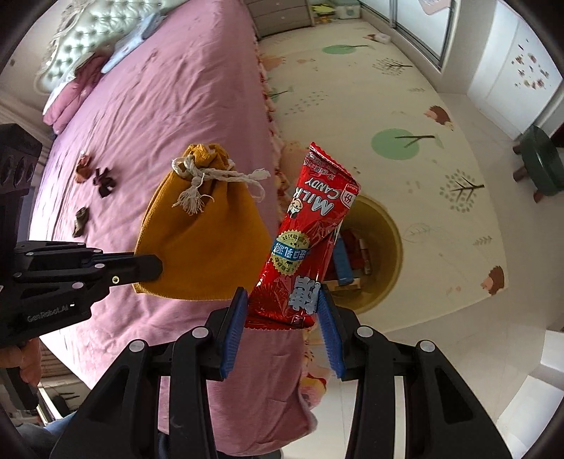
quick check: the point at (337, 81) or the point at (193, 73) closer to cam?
The point at (193, 73)
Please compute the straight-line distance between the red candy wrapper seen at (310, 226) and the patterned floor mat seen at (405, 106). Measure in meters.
1.002 m
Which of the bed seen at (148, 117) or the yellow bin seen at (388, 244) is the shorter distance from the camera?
The bed
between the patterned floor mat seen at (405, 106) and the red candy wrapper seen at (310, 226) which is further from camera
The patterned floor mat
